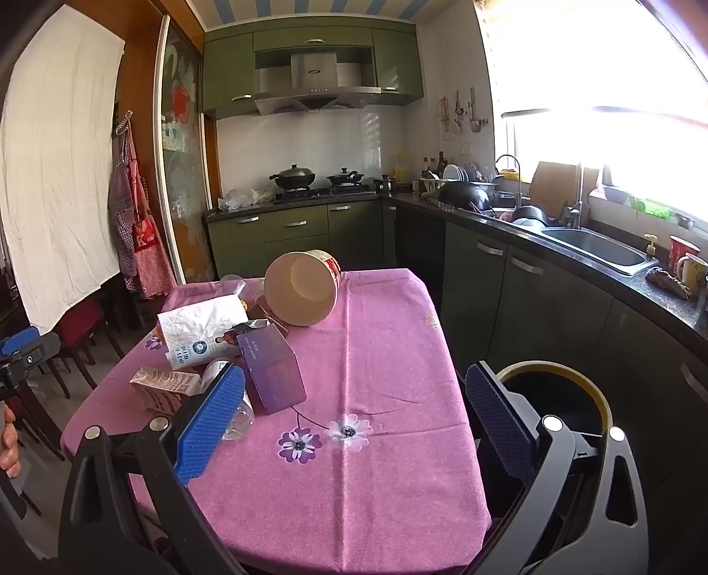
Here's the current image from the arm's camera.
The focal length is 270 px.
Prompt: So is the spot at column 244, row 68 further from the camera than 0.79 m, would you say? Return a boolean.
Response: True

Prompt: So is the spot at column 455, row 118 further from the camera than 3 m, would you say? Return a boolean.
Response: False

Prompt: So is the spot at column 561, row 295 further from the camera than 0.3 m, would you say? Return a boolean.
Response: True

Prompt: So is the spot at column 375, row 178 further from the camera than 3 m, would you say? Return a boolean.
Response: False

Prompt: So is the spot at column 512, row 285 further from the camera than 1.7 m, would you say? Return a boolean.
Response: False

Prompt: So is the spot at column 362, row 96 further from the camera than 2.4 m, would you say? Return a boolean.
Response: False

Prompt: Could you work out the distance between the spot at column 512, row 285 and the spot at column 455, row 118? Reply in plain English.
Response: The actual distance between the spot at column 512, row 285 and the spot at column 455, row 118 is close to 1.50 m.

